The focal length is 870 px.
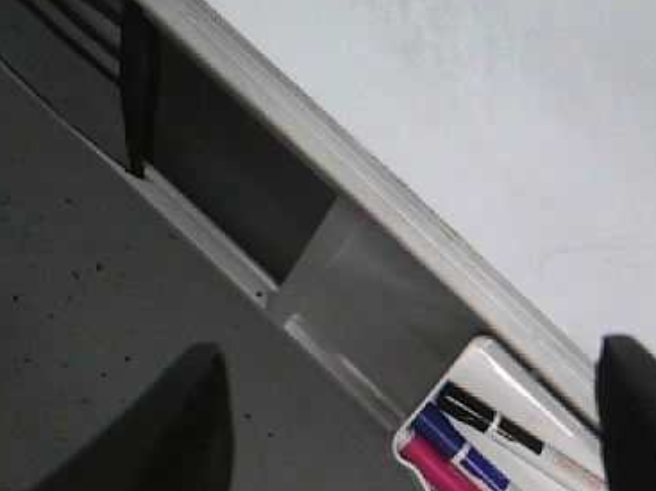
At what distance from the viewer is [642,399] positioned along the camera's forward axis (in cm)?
9.3

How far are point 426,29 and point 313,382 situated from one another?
34.91 inches

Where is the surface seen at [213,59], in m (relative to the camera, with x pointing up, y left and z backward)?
(0.076, 0.046, -0.358)

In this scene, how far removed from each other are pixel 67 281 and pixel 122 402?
0.167 metres

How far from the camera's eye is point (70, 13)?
21.37 inches

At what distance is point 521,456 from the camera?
19.17 inches

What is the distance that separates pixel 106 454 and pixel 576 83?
0.254m

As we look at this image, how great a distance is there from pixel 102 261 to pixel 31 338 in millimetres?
121

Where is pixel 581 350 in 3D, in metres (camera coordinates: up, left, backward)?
(-0.042, -0.100, -0.343)

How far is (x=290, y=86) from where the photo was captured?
353 millimetres

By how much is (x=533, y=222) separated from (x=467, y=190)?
2.9 centimetres

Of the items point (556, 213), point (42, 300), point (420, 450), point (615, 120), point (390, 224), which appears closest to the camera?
point (615, 120)

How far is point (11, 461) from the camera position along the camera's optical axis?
1.077 metres

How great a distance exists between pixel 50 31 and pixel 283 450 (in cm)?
69.3

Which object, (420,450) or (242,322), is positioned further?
(242,322)

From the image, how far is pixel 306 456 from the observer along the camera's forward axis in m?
1.142

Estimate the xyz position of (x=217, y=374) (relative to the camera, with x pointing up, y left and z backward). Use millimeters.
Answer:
(-15, 13, -108)

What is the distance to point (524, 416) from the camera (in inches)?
19.44

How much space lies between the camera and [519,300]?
13.60 inches

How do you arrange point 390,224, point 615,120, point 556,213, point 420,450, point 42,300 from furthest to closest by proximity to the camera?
1. point 42,300
2. point 420,450
3. point 390,224
4. point 556,213
5. point 615,120

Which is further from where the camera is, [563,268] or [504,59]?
[563,268]

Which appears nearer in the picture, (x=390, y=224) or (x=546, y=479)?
(x=390, y=224)

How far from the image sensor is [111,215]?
117.7cm
